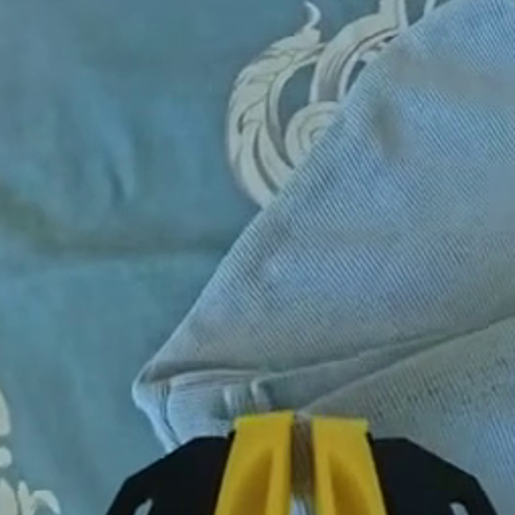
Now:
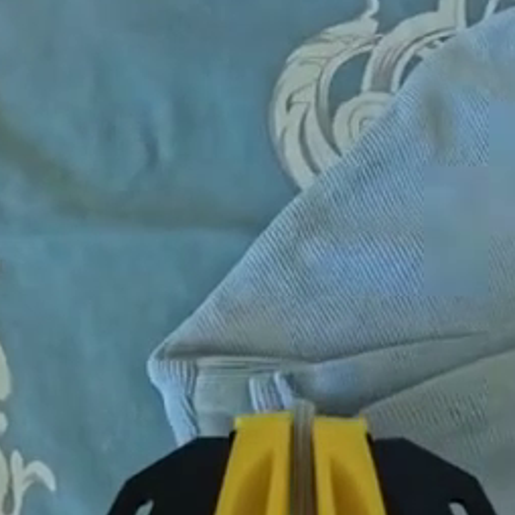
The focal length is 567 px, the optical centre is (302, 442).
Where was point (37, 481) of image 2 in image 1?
[43, 506]
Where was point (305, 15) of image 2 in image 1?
[249, 33]
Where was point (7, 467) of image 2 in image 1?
[14, 497]
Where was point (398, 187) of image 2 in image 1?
[352, 194]
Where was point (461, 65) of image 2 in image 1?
[405, 65]
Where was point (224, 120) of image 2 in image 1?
[181, 147]
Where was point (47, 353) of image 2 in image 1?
[40, 387]
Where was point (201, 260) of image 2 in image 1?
[173, 285]
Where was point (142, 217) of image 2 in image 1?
[115, 250]
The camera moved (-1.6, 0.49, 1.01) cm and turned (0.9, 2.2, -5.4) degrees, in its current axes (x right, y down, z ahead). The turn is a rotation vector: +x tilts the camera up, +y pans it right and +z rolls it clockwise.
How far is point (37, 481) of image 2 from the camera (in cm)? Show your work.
In image 1: (43, 506)
Lens distortion: too large to triangulate
Depth by eye ≈ 21.6 cm
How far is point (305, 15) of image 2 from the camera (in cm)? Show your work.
In image 1: (249, 33)
Lens distortion: too large to triangulate
Depth by eye ≈ 20.6 cm
